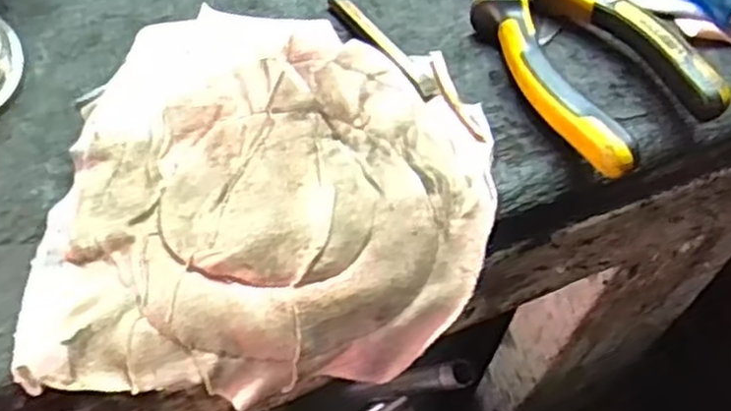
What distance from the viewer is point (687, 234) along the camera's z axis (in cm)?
39.7

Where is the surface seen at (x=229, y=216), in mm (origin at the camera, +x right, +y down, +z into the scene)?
(-48, 4, 279)

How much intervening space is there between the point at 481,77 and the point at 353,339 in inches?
4.86

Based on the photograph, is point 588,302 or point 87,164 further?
point 588,302

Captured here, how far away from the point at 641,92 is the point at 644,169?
34 millimetres

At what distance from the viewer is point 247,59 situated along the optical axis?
31.7 cm

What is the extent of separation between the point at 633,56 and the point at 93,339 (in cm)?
24.1

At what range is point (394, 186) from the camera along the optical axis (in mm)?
286

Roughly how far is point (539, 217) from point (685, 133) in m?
0.072

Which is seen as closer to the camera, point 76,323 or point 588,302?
point 76,323

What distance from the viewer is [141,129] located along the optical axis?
301mm

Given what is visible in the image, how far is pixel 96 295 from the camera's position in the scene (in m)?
0.270

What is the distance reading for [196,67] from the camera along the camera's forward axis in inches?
12.41

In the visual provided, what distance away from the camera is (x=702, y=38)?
32.8cm

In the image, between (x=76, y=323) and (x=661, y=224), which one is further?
(x=661, y=224)

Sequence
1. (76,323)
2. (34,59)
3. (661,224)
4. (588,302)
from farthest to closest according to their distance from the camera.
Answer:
1. (588,302)
2. (661,224)
3. (34,59)
4. (76,323)

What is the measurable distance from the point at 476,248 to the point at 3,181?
0.180 meters

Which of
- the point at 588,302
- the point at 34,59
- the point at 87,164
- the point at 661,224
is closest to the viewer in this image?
the point at 87,164

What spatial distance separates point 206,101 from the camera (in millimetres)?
304

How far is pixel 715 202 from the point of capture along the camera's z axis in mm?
374

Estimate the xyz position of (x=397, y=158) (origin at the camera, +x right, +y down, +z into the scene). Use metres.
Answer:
(0.013, -0.018, 0.293)

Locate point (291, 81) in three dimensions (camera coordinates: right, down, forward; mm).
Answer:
(-29, -50, 308)
